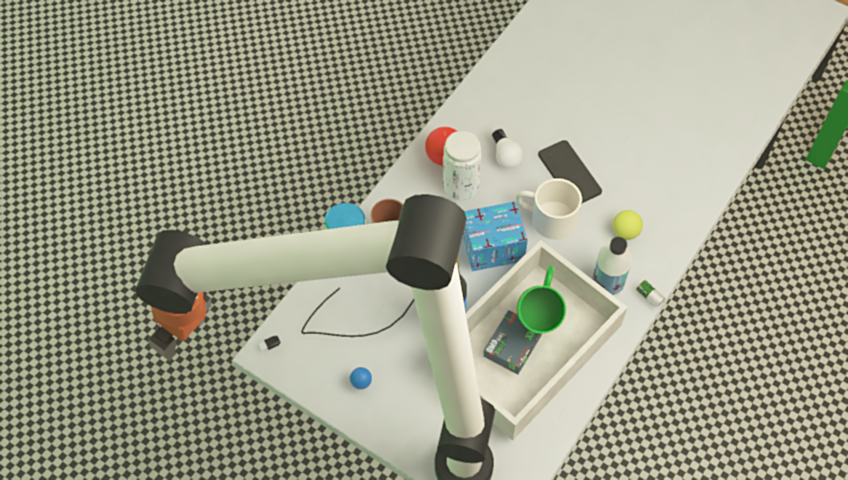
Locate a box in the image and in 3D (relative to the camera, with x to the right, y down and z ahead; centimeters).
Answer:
[511, 343], at (15.5, 18.3, 203.6)

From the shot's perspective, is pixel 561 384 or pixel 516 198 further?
pixel 516 198

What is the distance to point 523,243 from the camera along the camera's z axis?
209.6 centimetres

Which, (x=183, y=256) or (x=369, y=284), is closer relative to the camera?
(x=183, y=256)

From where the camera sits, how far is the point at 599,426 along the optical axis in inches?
114.25

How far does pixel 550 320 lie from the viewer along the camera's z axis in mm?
2043

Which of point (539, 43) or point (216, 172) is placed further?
point (216, 172)

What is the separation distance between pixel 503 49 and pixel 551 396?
0.79 m

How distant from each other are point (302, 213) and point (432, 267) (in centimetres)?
197.9

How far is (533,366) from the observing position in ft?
6.72

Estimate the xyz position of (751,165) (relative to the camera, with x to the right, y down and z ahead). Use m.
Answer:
(0.643, -0.146, 2.261)

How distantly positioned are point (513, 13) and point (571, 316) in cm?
170.3

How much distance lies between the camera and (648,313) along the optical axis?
6.899 ft

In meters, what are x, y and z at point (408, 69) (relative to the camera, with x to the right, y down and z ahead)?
(-0.047, -0.514, 3.471)

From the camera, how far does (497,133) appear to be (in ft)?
7.41

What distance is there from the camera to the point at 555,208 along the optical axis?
2.21 metres

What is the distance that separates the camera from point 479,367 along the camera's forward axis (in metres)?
2.05

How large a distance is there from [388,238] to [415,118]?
210.2cm
